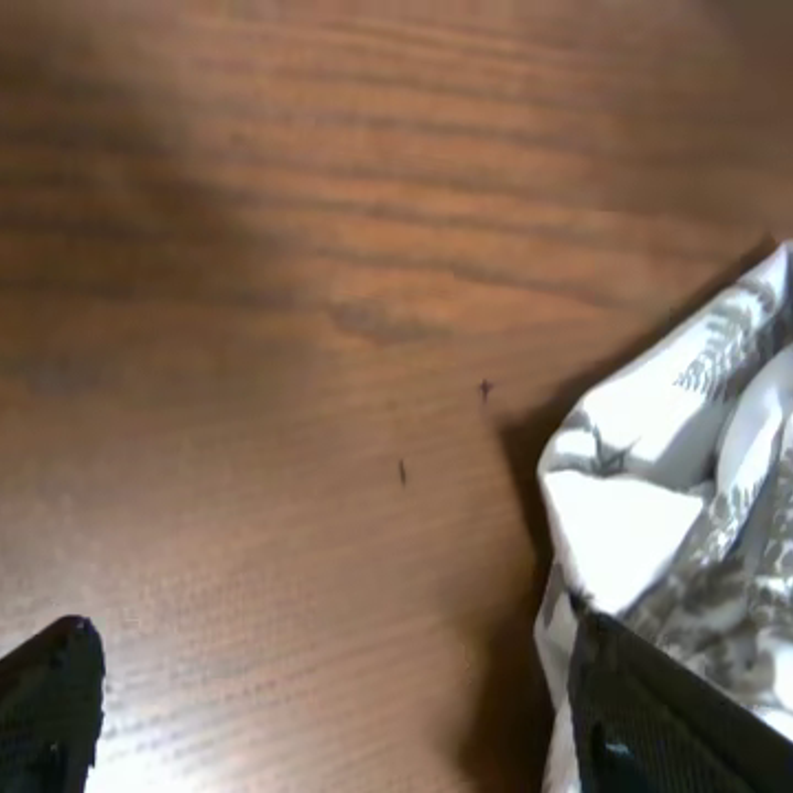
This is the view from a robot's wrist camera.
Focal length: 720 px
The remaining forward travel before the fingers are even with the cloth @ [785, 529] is 0.098 m.
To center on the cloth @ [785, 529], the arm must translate right.
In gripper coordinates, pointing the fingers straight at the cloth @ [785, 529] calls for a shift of 0.135 m to the right and 0.053 m down.
